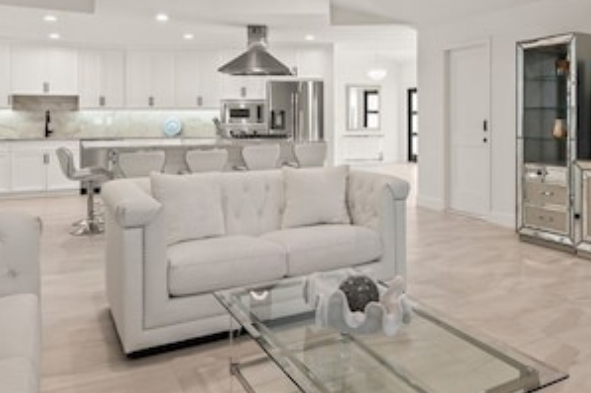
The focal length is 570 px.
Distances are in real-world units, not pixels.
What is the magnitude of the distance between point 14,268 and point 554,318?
292 cm

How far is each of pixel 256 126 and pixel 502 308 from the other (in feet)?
21.9

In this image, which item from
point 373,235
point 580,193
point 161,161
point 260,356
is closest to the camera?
point 260,356

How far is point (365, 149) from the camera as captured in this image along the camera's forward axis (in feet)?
40.6

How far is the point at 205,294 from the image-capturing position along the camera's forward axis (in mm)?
3174

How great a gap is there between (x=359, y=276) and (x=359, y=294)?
0.38ft

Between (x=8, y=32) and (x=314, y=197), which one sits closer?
(x=314, y=197)

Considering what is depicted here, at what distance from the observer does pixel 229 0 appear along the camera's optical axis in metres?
6.45

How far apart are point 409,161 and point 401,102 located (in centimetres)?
141

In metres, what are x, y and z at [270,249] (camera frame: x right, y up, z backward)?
(-0.12, -0.28, -3.35)

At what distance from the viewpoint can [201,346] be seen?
326 centimetres

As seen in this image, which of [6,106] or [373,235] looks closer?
[373,235]

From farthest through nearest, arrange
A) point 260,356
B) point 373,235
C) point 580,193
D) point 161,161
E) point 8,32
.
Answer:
point 8,32
point 161,161
point 580,193
point 373,235
point 260,356

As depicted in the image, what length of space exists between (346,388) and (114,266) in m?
1.87

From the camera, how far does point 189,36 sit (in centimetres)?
857

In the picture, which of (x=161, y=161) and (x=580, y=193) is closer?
(x=580, y=193)

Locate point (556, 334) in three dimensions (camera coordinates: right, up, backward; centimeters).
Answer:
(148, -76, -321)

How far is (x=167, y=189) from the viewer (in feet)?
11.2

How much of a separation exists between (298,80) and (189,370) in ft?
24.2

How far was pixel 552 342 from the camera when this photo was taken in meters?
3.10

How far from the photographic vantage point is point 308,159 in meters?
6.13

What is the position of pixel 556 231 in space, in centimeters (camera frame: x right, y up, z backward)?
(238, -31, -504)

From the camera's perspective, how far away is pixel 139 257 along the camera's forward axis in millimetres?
3036
